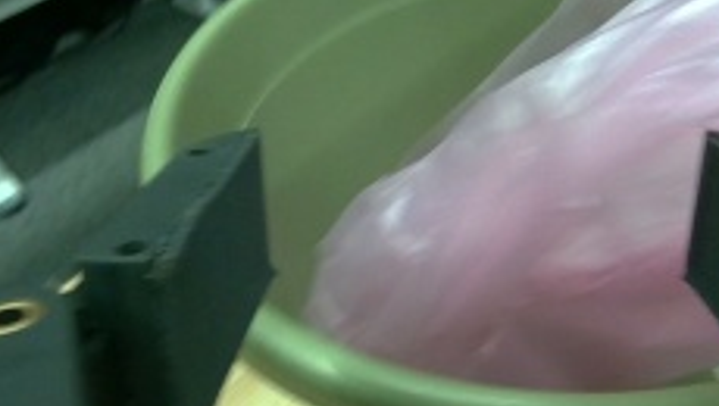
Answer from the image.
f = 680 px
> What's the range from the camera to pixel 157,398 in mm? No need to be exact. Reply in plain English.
I'd say 77 mm.
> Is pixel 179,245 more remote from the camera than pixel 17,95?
Nope.
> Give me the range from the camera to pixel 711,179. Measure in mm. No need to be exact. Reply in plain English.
Approximately 96 mm.
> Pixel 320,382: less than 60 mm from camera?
Nope.
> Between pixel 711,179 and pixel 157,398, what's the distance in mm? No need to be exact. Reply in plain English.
About 80 mm.
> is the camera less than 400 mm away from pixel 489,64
Yep.
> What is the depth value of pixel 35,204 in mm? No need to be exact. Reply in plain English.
Close to 1572 mm.
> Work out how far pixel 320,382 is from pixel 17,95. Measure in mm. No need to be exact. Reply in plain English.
roughly 2053 mm
